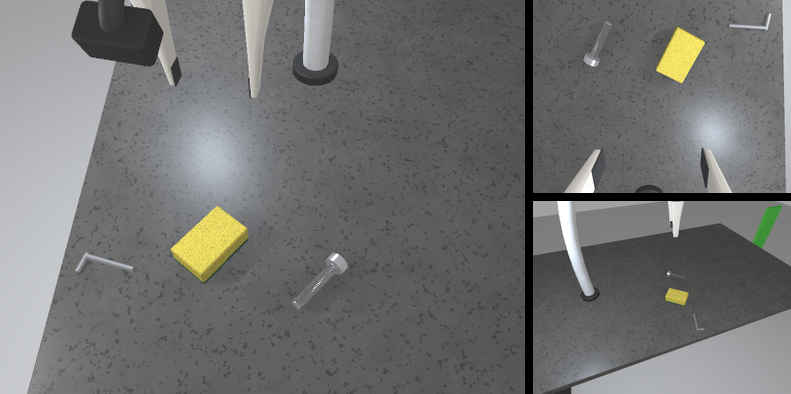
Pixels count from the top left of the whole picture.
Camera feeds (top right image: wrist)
spatial distance the spot at (781, 88) to the sponge at (680, 55): 265 millimeters
the bolt at (598, 46) camera distance: 416 millimeters
the sponge at (680, 55) depth estimate: 405 millimeters
closer: the spot at (540, 16) or the spot at (736, 158): the spot at (540, 16)
